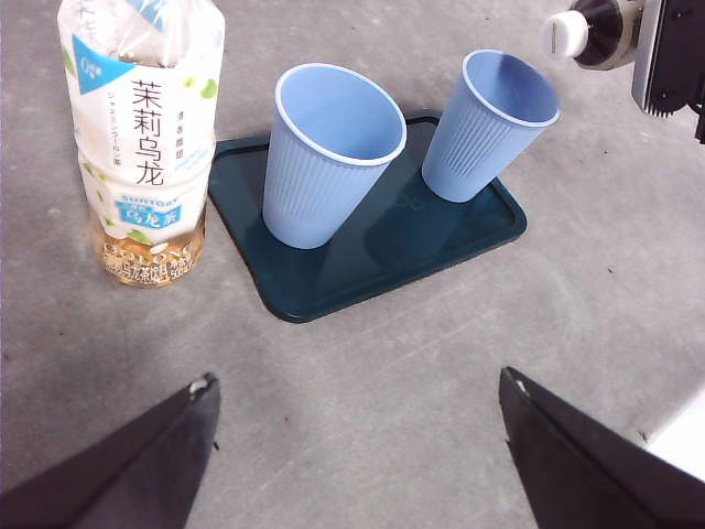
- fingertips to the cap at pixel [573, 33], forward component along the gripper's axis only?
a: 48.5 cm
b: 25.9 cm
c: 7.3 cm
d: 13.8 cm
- b
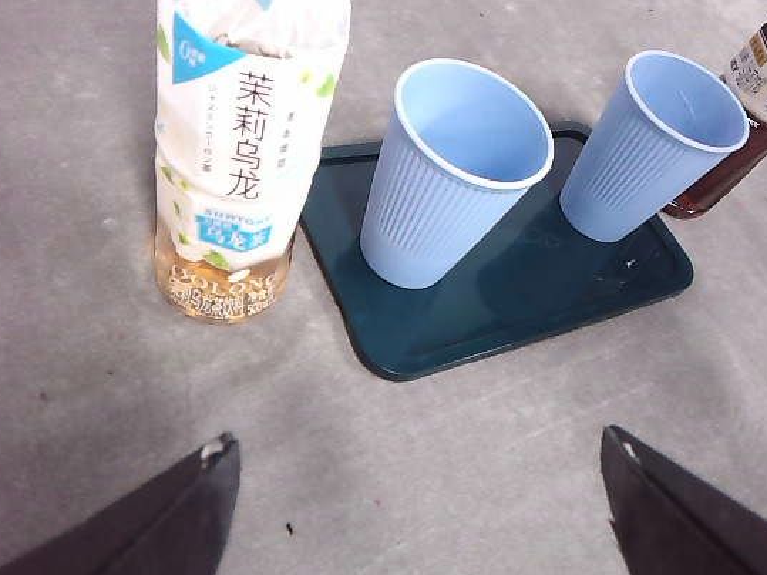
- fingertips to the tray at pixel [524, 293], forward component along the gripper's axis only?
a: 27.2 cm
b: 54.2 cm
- a
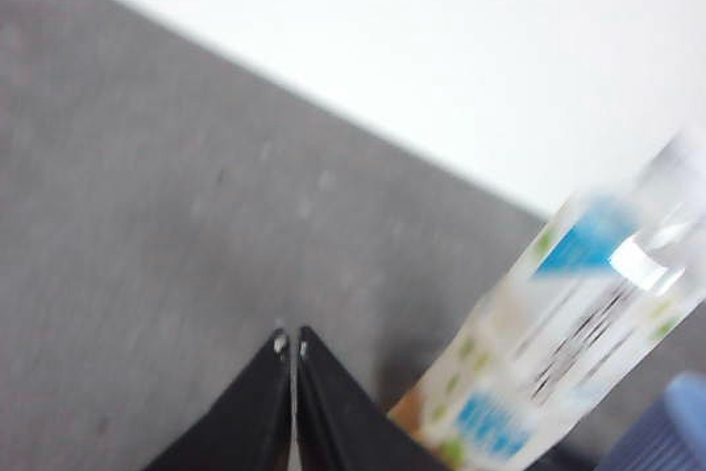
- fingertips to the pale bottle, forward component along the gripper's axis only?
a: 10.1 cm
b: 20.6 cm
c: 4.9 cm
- a
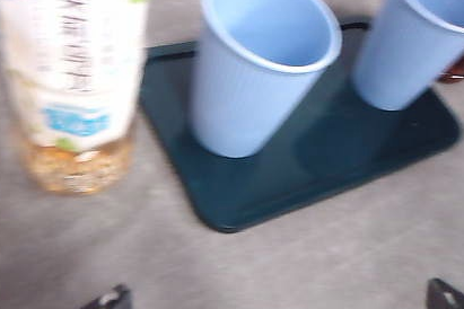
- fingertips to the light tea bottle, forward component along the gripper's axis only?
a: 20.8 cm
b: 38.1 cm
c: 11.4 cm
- c
